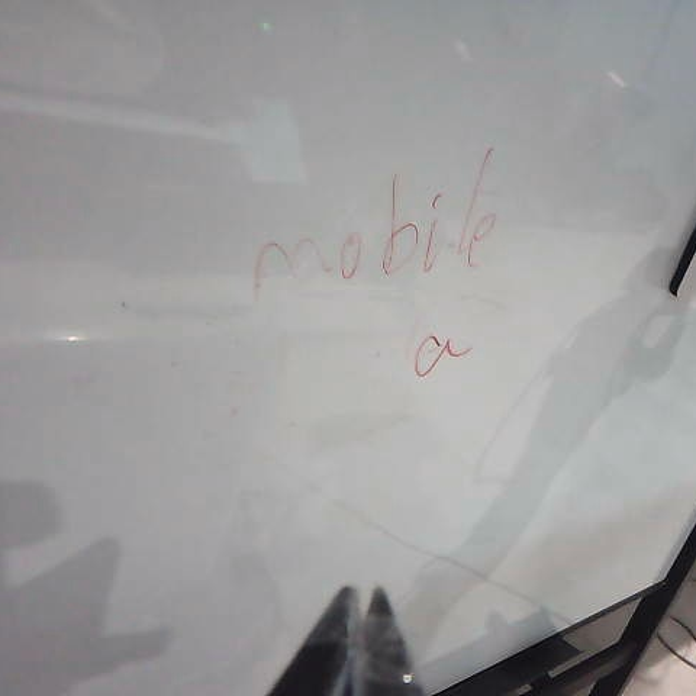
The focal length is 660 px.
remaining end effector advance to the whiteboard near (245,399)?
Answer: 244 millimetres
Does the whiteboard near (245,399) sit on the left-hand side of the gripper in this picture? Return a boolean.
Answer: true
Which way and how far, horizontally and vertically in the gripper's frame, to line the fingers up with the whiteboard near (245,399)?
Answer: left 95 millimetres / down 124 millimetres
